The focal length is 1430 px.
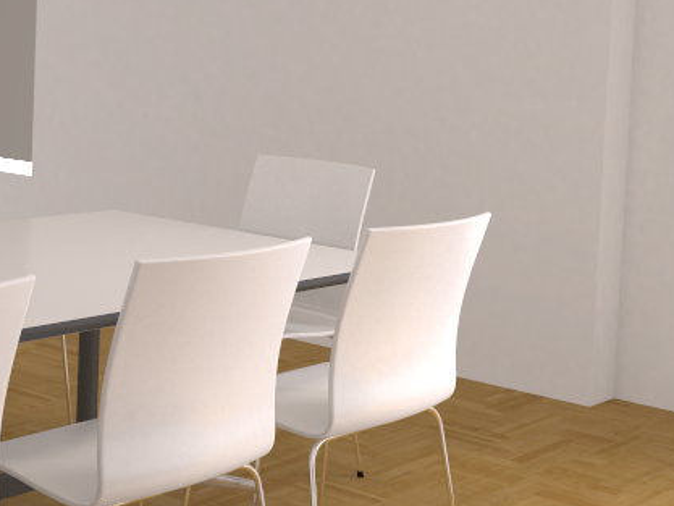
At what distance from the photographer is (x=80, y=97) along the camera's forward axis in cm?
695

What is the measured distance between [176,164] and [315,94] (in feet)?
2.94

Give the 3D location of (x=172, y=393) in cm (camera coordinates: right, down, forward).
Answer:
(-31, 26, 274)

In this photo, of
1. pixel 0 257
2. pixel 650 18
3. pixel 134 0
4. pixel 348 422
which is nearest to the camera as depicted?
pixel 348 422

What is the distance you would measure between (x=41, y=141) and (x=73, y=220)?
2878mm

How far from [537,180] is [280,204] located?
1.25 m

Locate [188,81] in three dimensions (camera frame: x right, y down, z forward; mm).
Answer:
(-675, -777, 6470)

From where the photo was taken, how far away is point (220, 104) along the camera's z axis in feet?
20.8

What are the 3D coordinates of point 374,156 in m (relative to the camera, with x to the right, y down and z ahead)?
(0.15, -0.40, 5.84)

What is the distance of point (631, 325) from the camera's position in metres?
5.37

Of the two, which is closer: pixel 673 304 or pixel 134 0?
pixel 673 304

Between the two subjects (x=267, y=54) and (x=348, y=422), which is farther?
(x=267, y=54)

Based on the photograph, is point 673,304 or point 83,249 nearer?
point 83,249

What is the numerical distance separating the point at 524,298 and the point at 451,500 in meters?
1.94

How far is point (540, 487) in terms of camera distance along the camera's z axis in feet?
14.4

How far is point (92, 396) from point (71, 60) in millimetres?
3417

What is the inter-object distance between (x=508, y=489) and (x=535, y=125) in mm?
1547

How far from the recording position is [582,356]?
209 inches

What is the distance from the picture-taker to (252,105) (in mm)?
6233

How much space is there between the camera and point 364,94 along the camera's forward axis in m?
5.83

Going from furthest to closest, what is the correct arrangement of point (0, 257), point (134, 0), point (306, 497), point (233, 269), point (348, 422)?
1. point (134, 0)
2. point (306, 497)
3. point (0, 257)
4. point (348, 422)
5. point (233, 269)

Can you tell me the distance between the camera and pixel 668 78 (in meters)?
5.17

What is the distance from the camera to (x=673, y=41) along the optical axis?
5.14 meters
